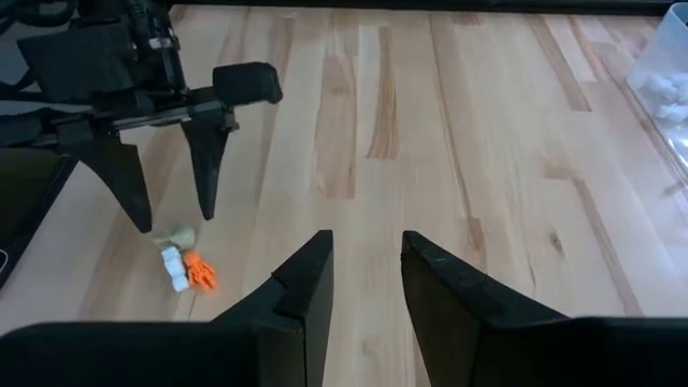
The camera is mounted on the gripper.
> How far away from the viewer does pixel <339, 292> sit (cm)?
~27.0cm
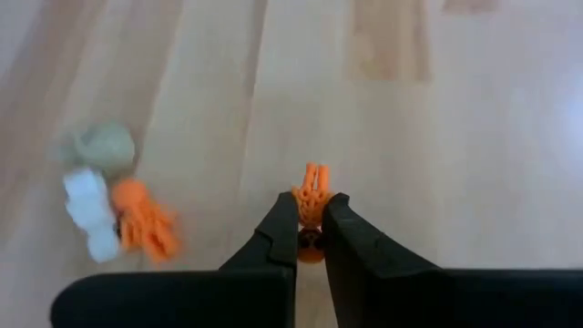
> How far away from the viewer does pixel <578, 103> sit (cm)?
~14.0cm
